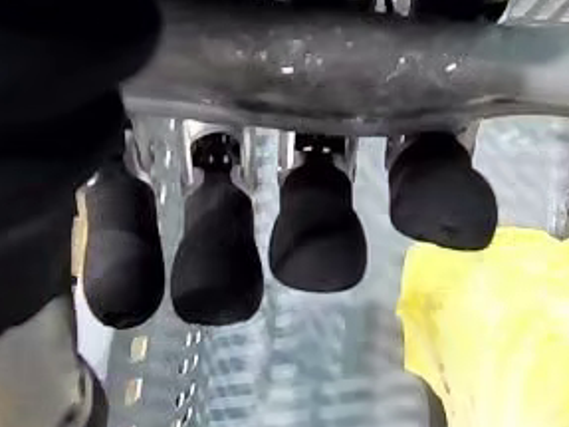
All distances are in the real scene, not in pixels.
The spot at pixel [316, 44] and the spot at pixel [417, 338] sit about twenty-four centimetres from each other.
Comparing the spot at pixel [110, 298] with the spot at pixel [566, 161], the object at greater depth is the spot at pixel [566, 161].
When the spot at pixel [223, 370] and the spot at pixel [347, 128] are compared by camera distance, the farther is the spot at pixel [223, 370].
The spot at pixel [316, 44] is at a depth of nine centimetres.
